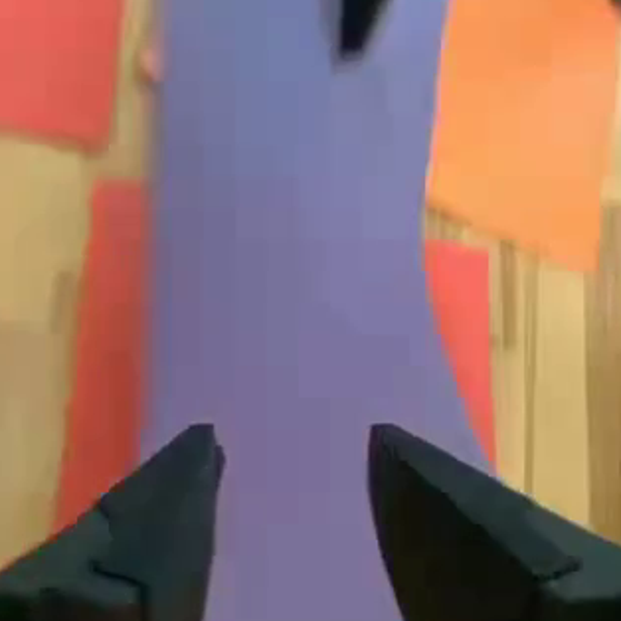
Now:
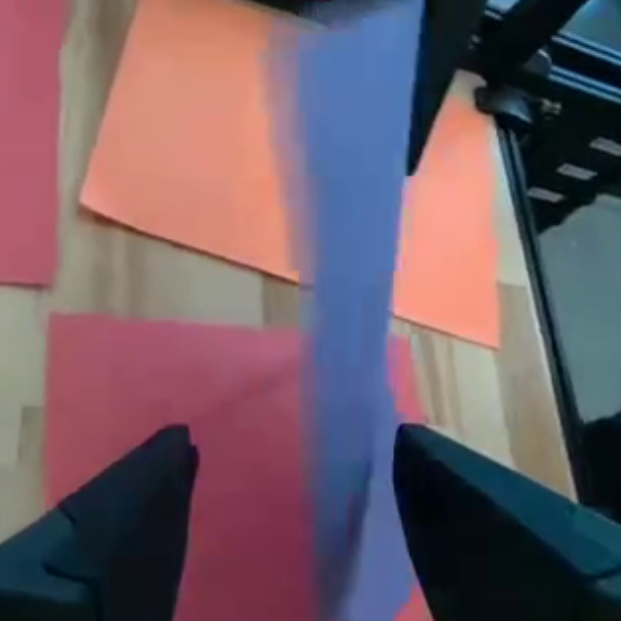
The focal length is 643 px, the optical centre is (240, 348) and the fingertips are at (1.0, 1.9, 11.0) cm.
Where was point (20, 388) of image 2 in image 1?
[58, 250]
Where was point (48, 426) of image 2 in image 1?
[83, 296]
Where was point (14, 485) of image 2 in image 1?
[45, 353]
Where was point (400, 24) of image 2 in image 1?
out of view
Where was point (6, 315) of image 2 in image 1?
[51, 176]
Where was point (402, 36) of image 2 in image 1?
out of view
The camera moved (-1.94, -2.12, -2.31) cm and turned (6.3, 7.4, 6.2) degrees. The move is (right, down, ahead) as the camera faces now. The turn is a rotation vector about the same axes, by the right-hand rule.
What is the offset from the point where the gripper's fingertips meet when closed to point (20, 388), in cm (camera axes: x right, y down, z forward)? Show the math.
In image 1: (58, 250)
Lens distortion: small
Corrected for the turn = (58, 250) rotated by (-6.3, -7.4, -6.2) degrees = (-40, 344)
Disparity in x = -40 - 20 = -60 px
Pixels from centre = -40 - 240 = -280 px
Depth = (focal length * move right - pixels from centre * move ahead) / disparity = (643 * (-1.94) - (-280) * (-2.31)) / (-60) = (-1247.42 - 646.8) / (-60) = -1894.22 / (-60) = 31.6 cm
Right of the camera = (x - centre x) * depth / focal length = (20 - 240) * 31.6 / 643 = -10.8 cm
Down from the camera = (y - centre y) * depth / focal length = (388 - 348) * 31.6 / 643 = 2.0 cm
From the fingertips = (right, down, depth) - fingertips = (-10.8, 2.0, 31.6) - (1.0, 1.9, 11.0) = (-11.8, 0.1, 20.6) cm
Would the fingertips close on that exact spot? no
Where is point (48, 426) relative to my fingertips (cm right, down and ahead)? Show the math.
In image 1: (83, 296)
Lens distortion: small
Corrected for the turn = (83, 296) rotated by (-6.3, -7.4, -6.2) degrees = (-9, 389)
Disparity in x = -9 - 48 = -57 px
Pixels from centre = -9 - 240 = -249 px
Depth = (focal length * move right - pixels from centre * move ahead) / disparity = (643 * (-1.94) - (-249) * (-2.31)) / (-57) = (-1247.42 - 575.19) / (-57) = -1822.61 / (-57) = 32.0 cm
Right of the camera = (x - centre x) * depth / focal length = (48 - 240) * 32.0 / 643 = -9.6 cm
Down from the camera = (y - centre y) * depth / focal length = (426 - 348) * 32.0 / 643 = 3.9 cm
From the fingertips = (right, down, depth) - fingertips = (-9.6, 3.9, 32.0) - (1.0, 1.9, 11.0) = (-10.6, 2.0, 21.0) cm
Would the fingertips close on that exact spot? no
